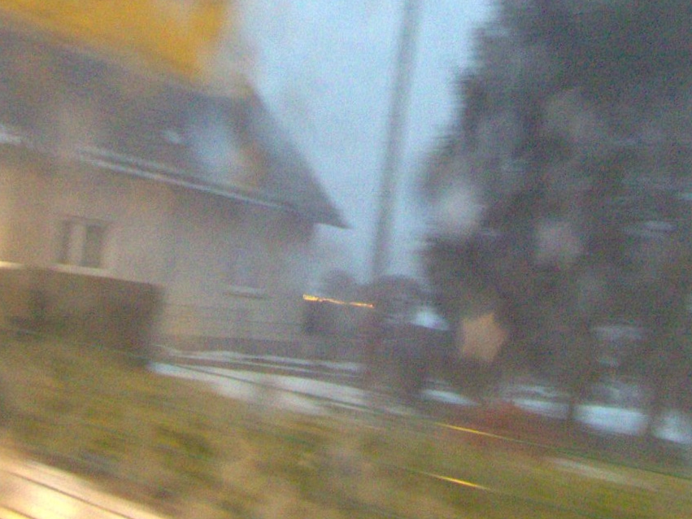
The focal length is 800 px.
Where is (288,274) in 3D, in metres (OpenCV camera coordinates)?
(-1.72, 0.46, 24.37)

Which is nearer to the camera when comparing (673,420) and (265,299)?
(673,420)

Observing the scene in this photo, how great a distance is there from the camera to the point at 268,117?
6.31 meters

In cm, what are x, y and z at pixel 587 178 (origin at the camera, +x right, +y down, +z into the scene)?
(400, -127, 1330)

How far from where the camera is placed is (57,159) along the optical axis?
58.5ft

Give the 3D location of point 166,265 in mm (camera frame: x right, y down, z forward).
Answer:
(-4576, 181, 20604)

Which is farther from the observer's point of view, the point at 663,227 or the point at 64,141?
the point at 64,141

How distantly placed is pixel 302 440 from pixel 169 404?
1221mm

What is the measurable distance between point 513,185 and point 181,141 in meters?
9.69

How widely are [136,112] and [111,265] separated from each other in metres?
14.3

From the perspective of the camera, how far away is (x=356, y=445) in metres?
4.46

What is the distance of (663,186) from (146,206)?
12.0m

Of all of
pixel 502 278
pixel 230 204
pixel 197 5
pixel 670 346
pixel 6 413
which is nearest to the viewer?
pixel 197 5

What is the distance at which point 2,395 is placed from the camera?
4.88 meters

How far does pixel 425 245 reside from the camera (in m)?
17.1

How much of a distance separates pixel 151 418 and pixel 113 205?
14873 mm

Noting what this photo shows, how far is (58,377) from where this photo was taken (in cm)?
611

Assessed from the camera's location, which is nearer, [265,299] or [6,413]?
[6,413]

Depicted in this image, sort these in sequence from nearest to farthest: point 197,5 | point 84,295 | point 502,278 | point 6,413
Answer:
1. point 197,5
2. point 6,413
3. point 84,295
4. point 502,278

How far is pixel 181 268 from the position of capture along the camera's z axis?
2130 centimetres

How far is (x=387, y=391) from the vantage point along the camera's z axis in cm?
1790

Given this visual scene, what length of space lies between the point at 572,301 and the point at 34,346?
341 inches

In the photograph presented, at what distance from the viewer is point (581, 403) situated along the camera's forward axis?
52.8ft
